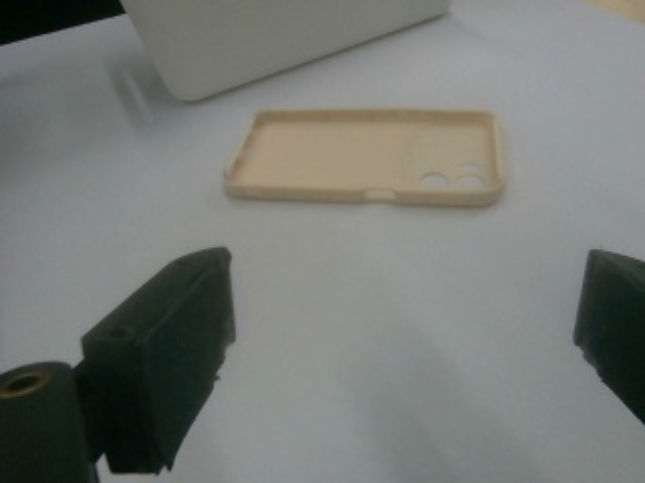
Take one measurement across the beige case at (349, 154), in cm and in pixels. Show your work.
True span ~ 17.0 cm
Opposite edges: (241, 151), (501, 159)
Span in pixels = sqrt((501 - 241)**2 + (159 - 151)**2) = 260 px
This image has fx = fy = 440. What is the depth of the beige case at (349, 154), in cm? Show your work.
Depth = focal length * true span / span in pixels = 440 * 17.0 / 260 = 28.8 cm
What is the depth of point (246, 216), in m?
0.26
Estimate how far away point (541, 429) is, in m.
0.17
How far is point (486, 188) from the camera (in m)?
0.25
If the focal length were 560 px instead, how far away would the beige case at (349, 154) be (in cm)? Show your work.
Depth = focal length * true span / span in pixels = 560 * 17.0 / 260 = 36.6 cm
